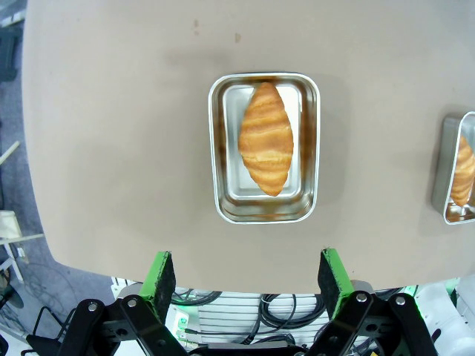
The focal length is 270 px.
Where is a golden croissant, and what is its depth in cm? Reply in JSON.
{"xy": [266, 140], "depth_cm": 31.1}
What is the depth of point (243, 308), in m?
0.646
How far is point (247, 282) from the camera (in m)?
0.446
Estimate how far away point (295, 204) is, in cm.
36.9
